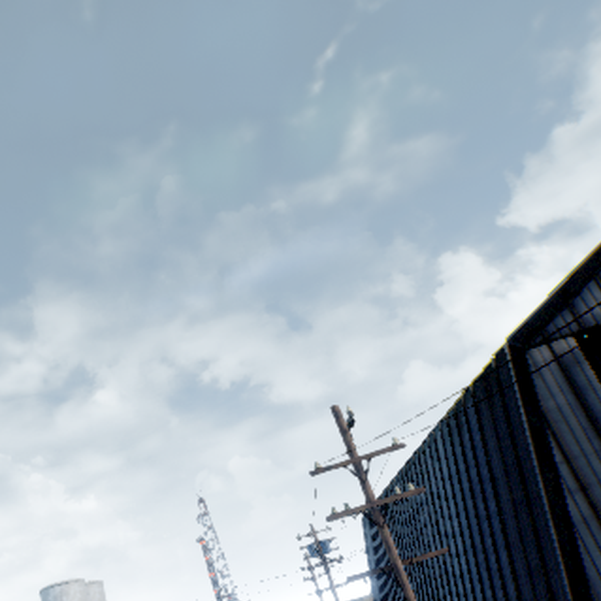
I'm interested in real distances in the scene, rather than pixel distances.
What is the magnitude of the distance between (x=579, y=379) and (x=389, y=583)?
3580 cm

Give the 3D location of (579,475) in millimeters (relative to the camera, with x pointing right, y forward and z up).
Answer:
(8509, 20362, -5784)

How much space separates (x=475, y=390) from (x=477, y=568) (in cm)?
797

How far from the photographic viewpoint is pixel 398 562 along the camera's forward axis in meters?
13.4

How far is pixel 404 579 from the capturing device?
13.3 metres

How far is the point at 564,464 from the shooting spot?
20.5 m

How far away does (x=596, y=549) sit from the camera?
19.3 m

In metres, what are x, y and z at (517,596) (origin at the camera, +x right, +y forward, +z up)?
(7.55, 22.21, -10.83)

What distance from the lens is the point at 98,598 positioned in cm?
5367

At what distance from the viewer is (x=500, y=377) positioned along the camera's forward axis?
74.9ft

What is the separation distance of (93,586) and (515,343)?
164 feet

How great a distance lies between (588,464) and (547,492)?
5.30 ft

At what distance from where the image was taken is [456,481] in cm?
2894

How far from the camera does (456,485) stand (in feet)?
95.1

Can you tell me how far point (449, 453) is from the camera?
29.9 metres

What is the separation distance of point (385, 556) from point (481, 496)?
28402 millimetres

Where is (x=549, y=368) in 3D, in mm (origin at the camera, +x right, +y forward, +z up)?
(8059, 22033, -2589)

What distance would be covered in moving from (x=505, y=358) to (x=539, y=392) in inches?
60.1
